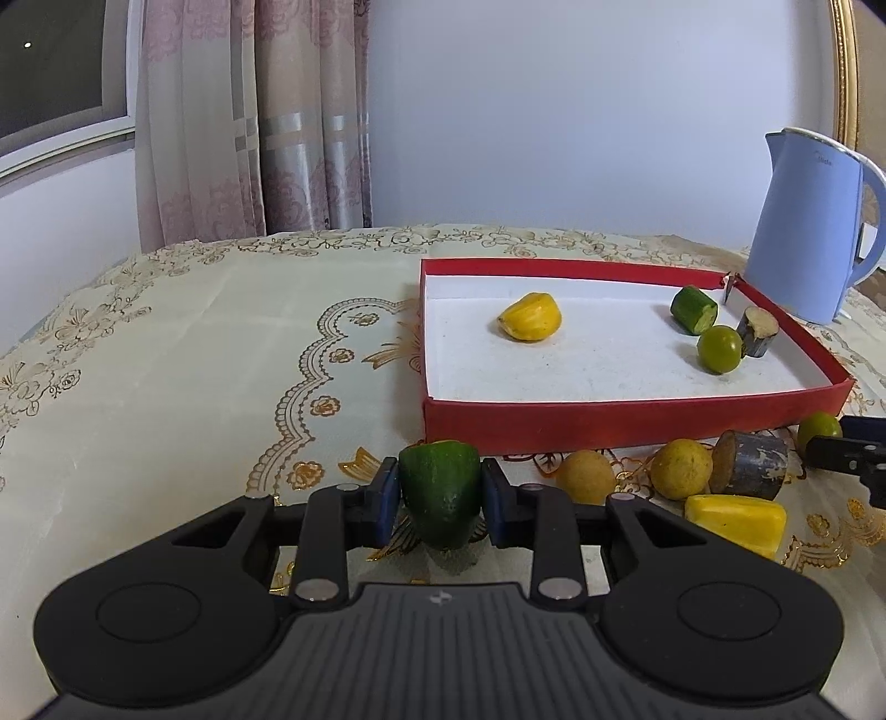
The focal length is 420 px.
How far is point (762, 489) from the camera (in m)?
0.146
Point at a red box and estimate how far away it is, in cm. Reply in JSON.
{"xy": [580, 391], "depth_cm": 23.5}
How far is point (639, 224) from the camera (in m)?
0.990
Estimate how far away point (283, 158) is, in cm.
71.2
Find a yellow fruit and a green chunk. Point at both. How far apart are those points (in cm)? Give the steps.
Yellow fruit: pixel (533, 318), depth ~ 26.6 cm
Green chunk: pixel (438, 473), depth ~ 13.2 cm
Difference in the image plane ~ 9.1 cm
Depth difference = 26.6 - 13.2 = 13.4 cm
Straight-line distance = sqrt(difference in the image plane**2 + depth difference**2) = sqrt(9.1**2 + 13.4**2) = 16.2 cm
